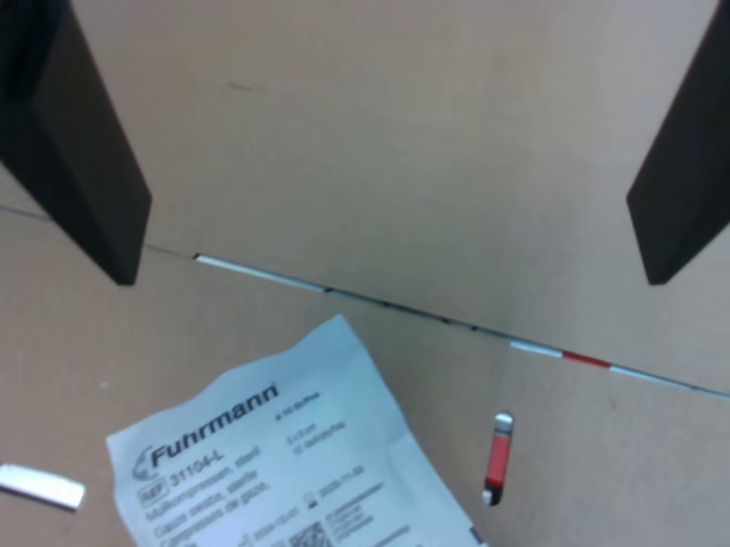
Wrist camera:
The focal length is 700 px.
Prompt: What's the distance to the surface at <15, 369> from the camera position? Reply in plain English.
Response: The surface at <15, 369> sits 20.7 centimetres from the camera.

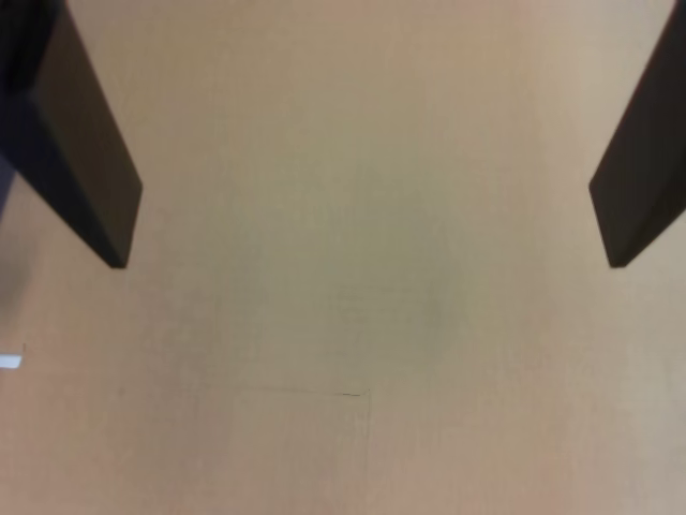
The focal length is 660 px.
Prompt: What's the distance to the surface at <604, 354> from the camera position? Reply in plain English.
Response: The surface at <604, 354> sits 34.0 centimetres from the camera.

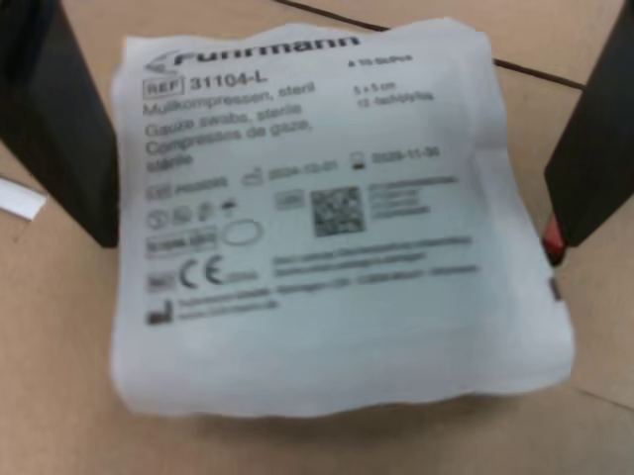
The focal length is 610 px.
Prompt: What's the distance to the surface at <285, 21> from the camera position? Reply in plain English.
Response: The surface at <285, 21> sits 15.9 centimetres from the camera.

